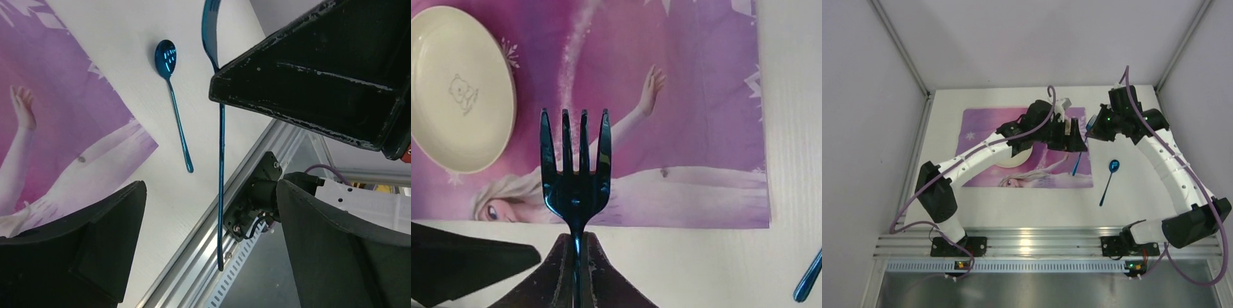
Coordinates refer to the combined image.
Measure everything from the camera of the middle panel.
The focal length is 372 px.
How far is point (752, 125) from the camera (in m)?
0.33
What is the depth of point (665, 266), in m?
0.41
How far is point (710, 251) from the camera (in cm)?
37.9
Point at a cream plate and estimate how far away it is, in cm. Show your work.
Position in the image: (455, 89)
Edge pixels: (428, 9), (481, 169)
Span in the image = sqrt((481 - 428)^2 + (169 - 9)^2) = 169 px
True span ≈ 20.1 cm
Distance = focal length * true span / span in the image = 372 * 20.1 / 169 = 44.2 cm
